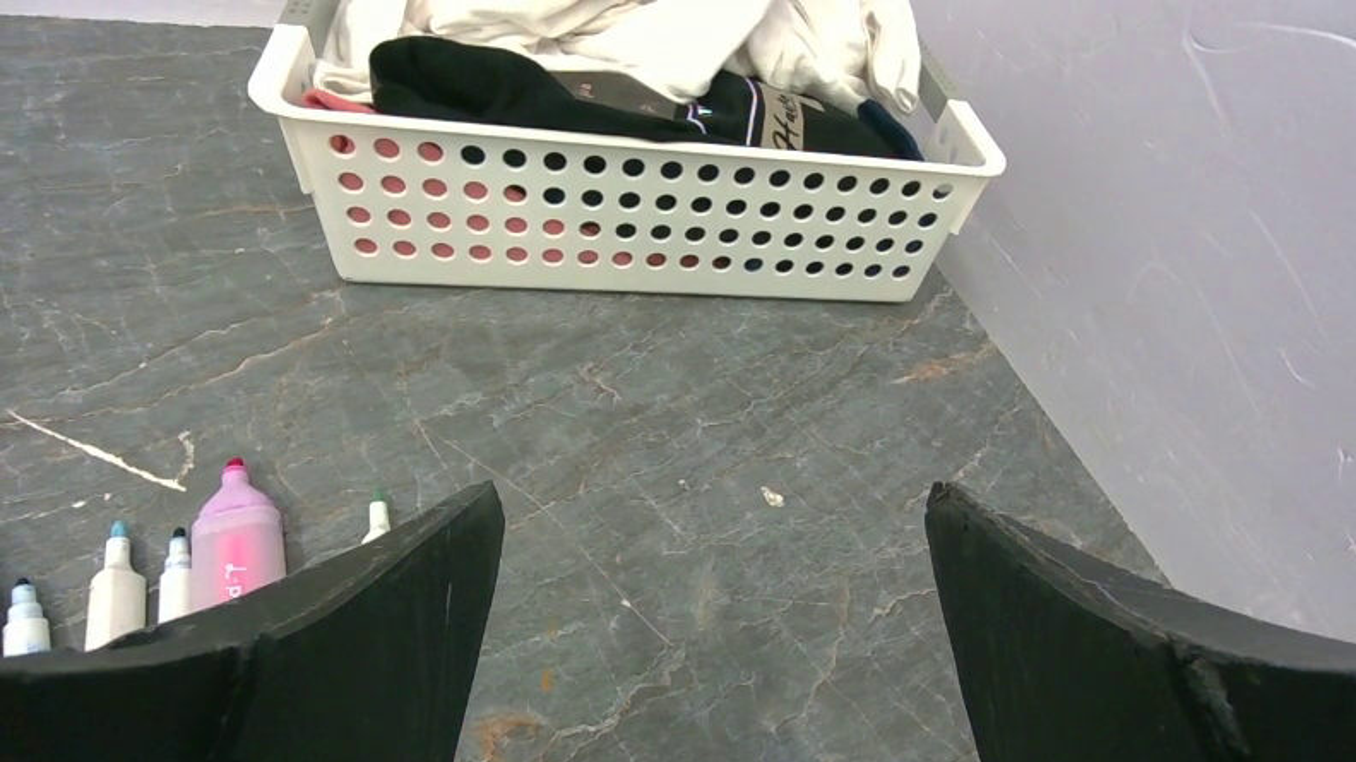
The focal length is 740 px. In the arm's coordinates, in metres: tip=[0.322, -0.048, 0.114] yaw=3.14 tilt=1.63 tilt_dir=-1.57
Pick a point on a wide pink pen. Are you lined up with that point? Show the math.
Wide pink pen: pixel (238, 560)
Spot straight below the gripper: (653, 697)
Gap right in the picture ≈ -0.125 m
Gap up in the picture ≈ 0.026 m
Picture right, in the arm's axes = (cos(yaw), sin(yaw)) = (cos(3.14), sin(3.14)) = (-1.000, 0.002)
Picture up, in the arm's axes = (-sin(yaw), cos(yaw)) = (-0.002, -1.000)
Move = gap right · picture right + gap up · picture up = -0.125 · (-1.000, 0.002) + 0.026 · (-0.002, -1.000) = (0.125, -0.026) m
New position = tip + move = (0.322, -0.048) + (0.125, -0.026) = (0.447, -0.074) m
Length of the move = √(0.125² + (-0.026)²) = 0.128 m
Lined up (within 0.02 m)? 0.128 ≥ 0.02, so no
